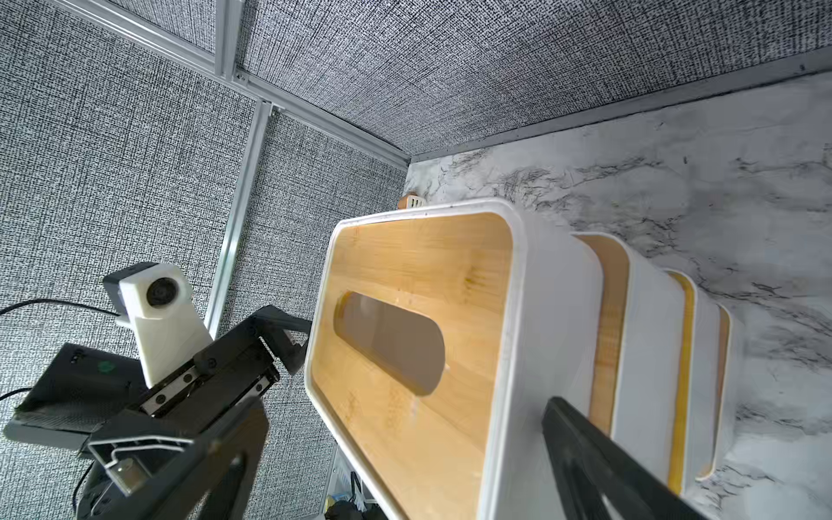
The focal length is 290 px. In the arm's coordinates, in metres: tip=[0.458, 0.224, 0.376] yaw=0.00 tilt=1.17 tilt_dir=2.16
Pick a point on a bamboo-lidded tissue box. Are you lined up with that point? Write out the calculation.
Bamboo-lidded tissue box: pixel (455, 329)
Spot straight below the gripper: (452, 415)
Gap right in the image ≈ 0.005 m
Gap up in the image ≈ 0.028 m
Image right, in the arm's axes = (cos(yaw), sin(yaw)) = (cos(0.00), sin(0.00)) = (1.000, 0.000)
Image up, in the arm's axes = (-sin(yaw), cos(yaw)) = (0.000, 1.000)
Move = gap right · image right + gap up · image up = 0.005 · (1.000, 0.000) + 0.028 · (0.000, 1.000) = (0.005, 0.028) m
New position = tip + move = (0.458, 0.224) + (0.005, 0.028) = (0.463, 0.252) m
Length of the move = √(0.005² + 0.028²) = 0.028 m
Lined up (within 0.02 m)? 0.028 ≥ 0.02, so no
